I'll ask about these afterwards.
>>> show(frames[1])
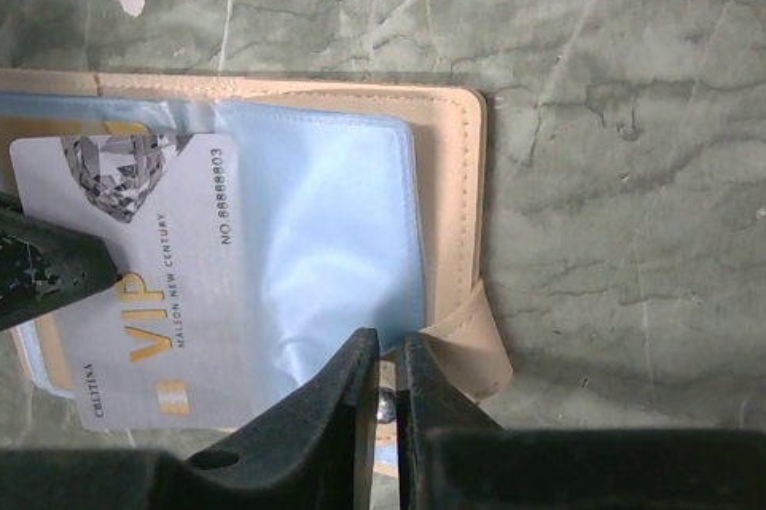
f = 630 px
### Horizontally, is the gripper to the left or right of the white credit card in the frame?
right

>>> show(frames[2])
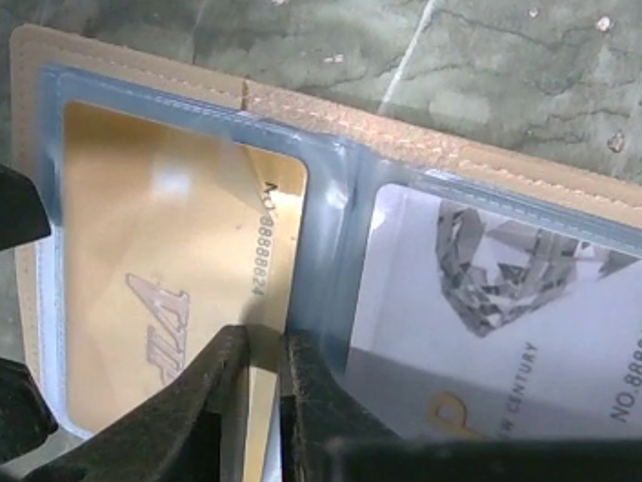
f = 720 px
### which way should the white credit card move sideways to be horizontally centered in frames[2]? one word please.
left

